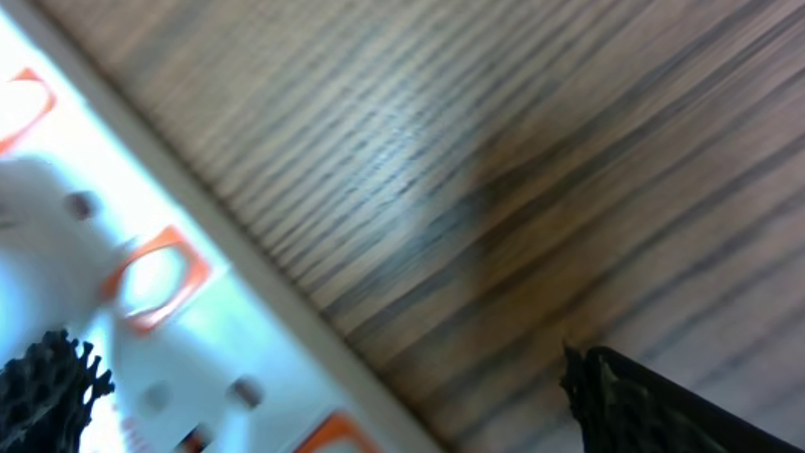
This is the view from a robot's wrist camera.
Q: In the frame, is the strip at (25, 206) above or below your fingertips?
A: Above.
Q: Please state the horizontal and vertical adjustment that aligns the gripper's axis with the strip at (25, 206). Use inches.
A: 2.5 in left and 1.1 in up.
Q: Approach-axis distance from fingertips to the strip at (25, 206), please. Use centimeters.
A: 1.6 cm.
